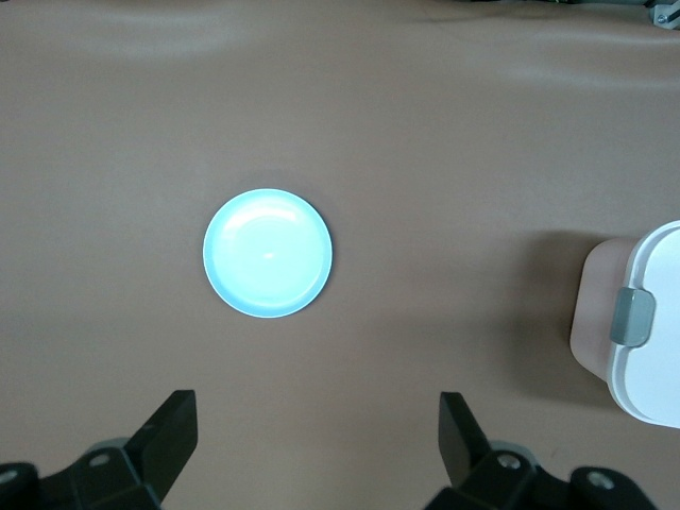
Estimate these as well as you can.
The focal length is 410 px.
Work out how far pixel (x=624, y=134) is from pixel (x=631, y=29). Use inches. A rough figure will do. Say it as you would aloud.
six inches
Work out how far pixel (x=145, y=383) is from pixel (x=217, y=113). Use inches. A rough figure will do. Say it as you would aloud.
sixteen inches
Work out how far pixel (x=333, y=299) is from pixel (x=21, y=224). Use inches. A rough figure will do. Say it as you would aloud.
nineteen inches
Along the viewing direction, how far away is pixel (x=624, y=134) (inches)? A rough figure will do. Say it as you would aloud.
twenty-four inches
Does pixel (x=631, y=29) sit beyond the 10 inches mark from the camera?
yes
What depth does the camera see pixel (x=217, y=113) at (inches)? A rough figure will do. Say it as you would aloud.
twenty-three inches
